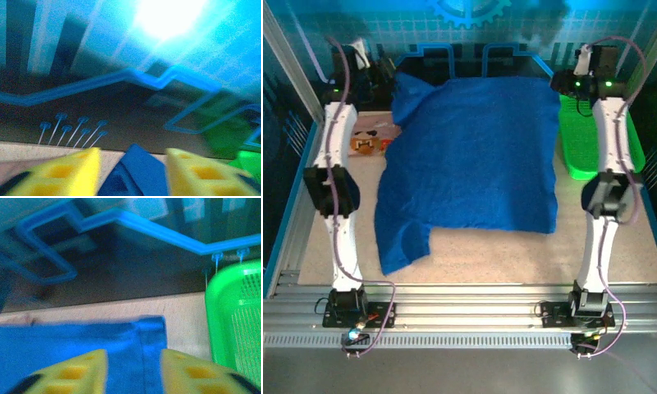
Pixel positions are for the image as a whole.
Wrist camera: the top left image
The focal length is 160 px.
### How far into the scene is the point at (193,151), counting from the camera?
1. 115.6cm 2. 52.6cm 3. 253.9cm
2. 52.6cm

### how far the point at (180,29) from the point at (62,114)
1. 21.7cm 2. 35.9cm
1. 21.7cm

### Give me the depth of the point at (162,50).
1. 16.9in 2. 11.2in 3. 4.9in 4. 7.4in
4. 7.4in

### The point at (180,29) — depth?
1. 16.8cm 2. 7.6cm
1. 16.8cm

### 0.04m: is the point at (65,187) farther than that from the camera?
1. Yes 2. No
1. Yes

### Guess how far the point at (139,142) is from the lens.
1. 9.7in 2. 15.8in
2. 15.8in

